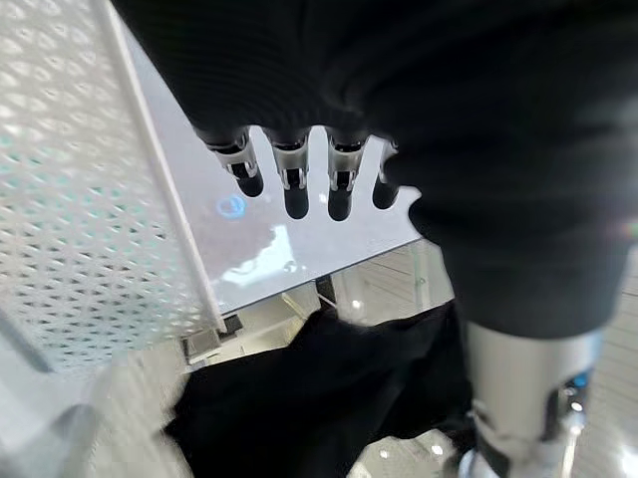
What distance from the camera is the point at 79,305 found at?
27.8 centimetres

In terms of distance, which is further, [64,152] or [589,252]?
[64,152]

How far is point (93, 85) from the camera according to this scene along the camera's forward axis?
213mm

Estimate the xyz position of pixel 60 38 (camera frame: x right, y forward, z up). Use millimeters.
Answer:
(-167, 194, 139)

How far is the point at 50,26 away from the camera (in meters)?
0.189

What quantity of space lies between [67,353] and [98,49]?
256 millimetres

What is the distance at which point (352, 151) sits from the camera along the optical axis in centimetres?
14.2

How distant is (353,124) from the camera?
93 millimetres

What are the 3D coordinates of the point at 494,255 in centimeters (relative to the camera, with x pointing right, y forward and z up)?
(3.6, 6.7, 0.1)

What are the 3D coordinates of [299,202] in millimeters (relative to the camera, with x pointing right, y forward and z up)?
(-17, 198, 35)

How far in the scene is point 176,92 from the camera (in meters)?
0.082

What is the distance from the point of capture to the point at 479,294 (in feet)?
0.258

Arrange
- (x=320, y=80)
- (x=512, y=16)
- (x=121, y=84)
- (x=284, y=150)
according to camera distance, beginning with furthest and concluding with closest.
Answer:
(x=121, y=84) > (x=284, y=150) > (x=320, y=80) > (x=512, y=16)

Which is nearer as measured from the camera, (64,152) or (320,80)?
(320,80)

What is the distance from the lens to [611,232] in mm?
61

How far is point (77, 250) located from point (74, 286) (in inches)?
1.38

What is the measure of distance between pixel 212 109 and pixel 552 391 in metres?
0.123

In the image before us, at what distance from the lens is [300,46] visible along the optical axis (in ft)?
0.202

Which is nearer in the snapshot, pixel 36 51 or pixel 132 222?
pixel 36 51

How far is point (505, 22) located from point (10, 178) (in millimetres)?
300

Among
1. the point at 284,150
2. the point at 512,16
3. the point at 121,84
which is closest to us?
the point at 512,16

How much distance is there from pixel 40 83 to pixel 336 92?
241 millimetres

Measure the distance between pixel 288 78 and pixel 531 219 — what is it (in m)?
0.060
